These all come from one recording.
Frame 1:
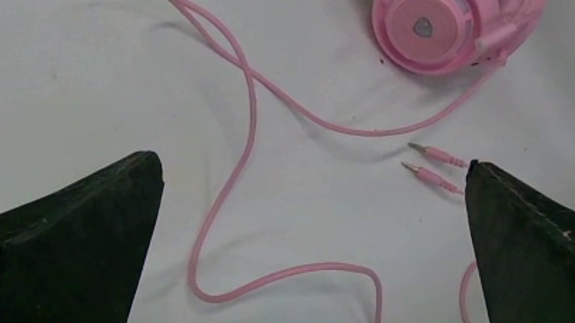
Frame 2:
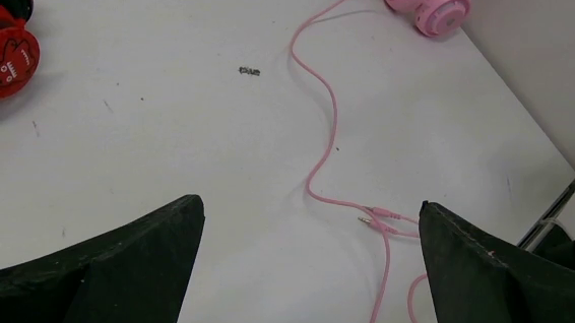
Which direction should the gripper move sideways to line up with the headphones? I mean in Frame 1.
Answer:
right
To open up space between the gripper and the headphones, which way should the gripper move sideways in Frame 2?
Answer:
right
